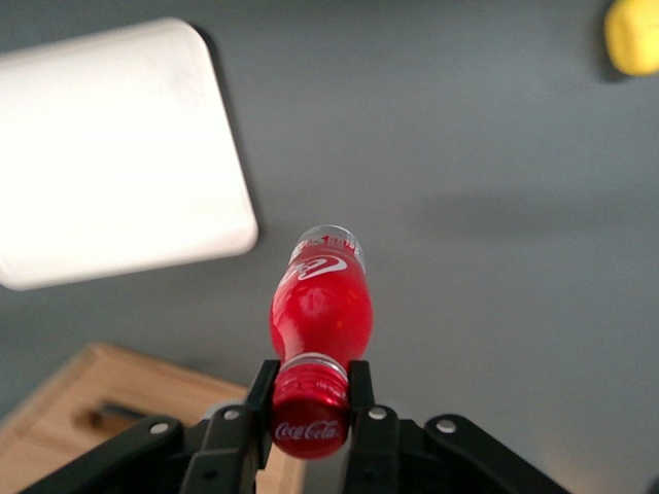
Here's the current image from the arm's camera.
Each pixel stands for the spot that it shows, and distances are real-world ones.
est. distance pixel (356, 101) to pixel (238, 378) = 42.3 centimetres.
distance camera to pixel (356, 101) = 43.8 centimetres.
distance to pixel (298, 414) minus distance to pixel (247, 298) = -41.6 centimetres.
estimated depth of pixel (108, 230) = 50.4 centimetres.
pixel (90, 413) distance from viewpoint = 48.8 centimetres.
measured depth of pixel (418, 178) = 46.9 centimetres.
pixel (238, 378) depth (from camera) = 59.1 centimetres.
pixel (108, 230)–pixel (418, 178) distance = 39.4 centimetres.
